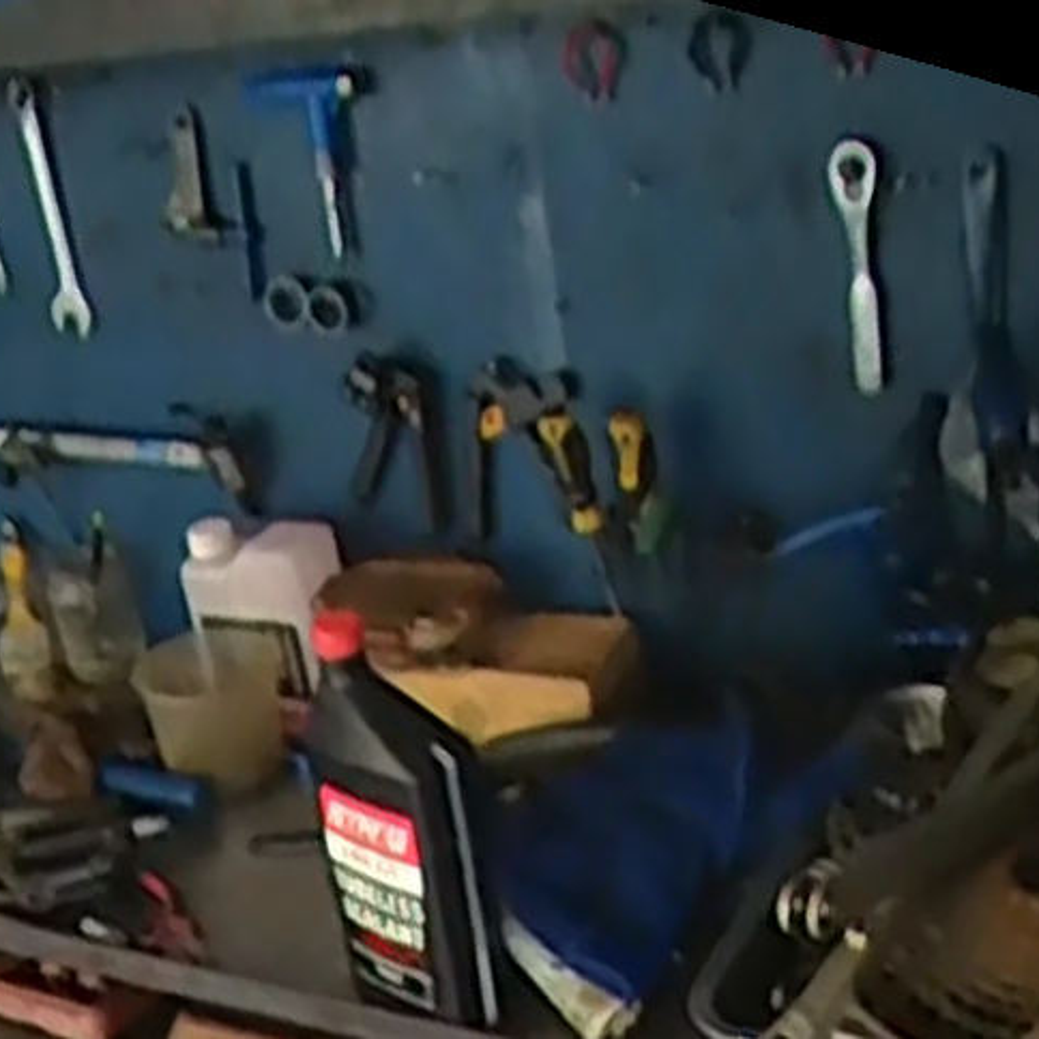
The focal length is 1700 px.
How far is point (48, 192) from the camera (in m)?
1.473
